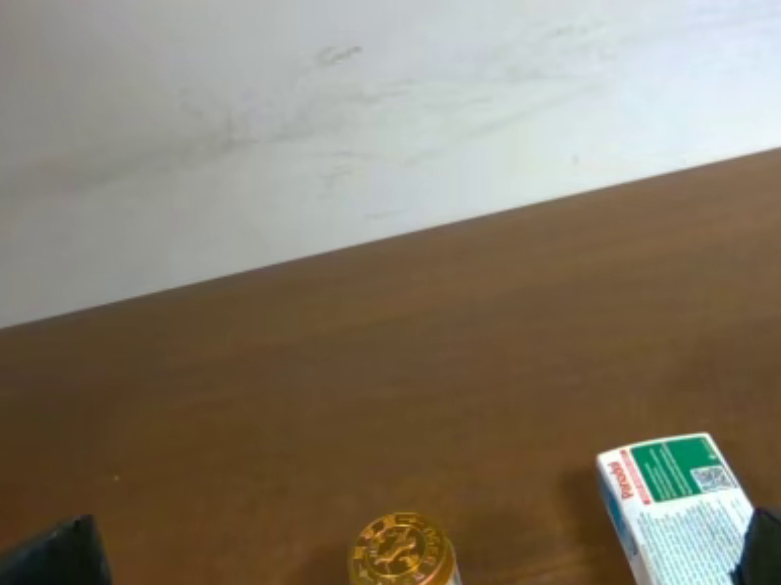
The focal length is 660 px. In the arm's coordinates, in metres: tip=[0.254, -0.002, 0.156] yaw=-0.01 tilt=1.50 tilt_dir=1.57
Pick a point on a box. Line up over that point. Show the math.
Box: at (681, 511)
Where the gripper would land: below the picture
Offset right in the picture: about 0.072 m
Offset up in the picture: about 0.119 m
Picture right, in the arm's axes = (cos(yaw), sin(yaw)) = (cos(-0.01), sin(-0.01)) = (1.000, -0.010)
Picture up, in the arm's axes = (-sin(yaw), cos(yaw)) = (0.010, 1.000)
Move = offset right * picture right + offset up * picture up = 0.072 * (1.000, -0.010) + 0.119 * (0.010, 1.000) = (0.073, 0.118) m
Goal = tip + move = (0.254, -0.002) + (0.073, 0.118) = (0.327, 0.116) m
Length of the move = sqrt(0.073^2 + 0.118^2) = 0.139 m
Lined up before the move (within 0.02 m)? 0.139 >= 0.02, so no
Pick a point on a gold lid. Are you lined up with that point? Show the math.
Gold lid: at (402, 555)
Where the gripper would land: below the picture
Offset right in the picture: about -0.035 m
Offset up in the picture: about 0.098 m
Picture right, in the arm's axes = (cos(yaw), sin(yaw)) = (cos(-0.01), sin(-0.01)) = (1.000, -0.010)
Picture up, in the arm's axes = (-sin(yaw), cos(yaw)) = (0.010, 1.000)
Move = offset right * picture right + offset up * picture up = -0.035 * (1.000, -0.010) + 0.098 * (0.010, 1.000) = (-0.034, 0.098) m
Goal = tip + move = (0.254, -0.002) + (-0.034, 0.098) = (0.220, 0.096) m
Length of the move = sqrt((-0.034)^2 + 0.098^2) = 0.104 m
Lined up (within 0.02 m)? 0.104 >= 0.02, so no
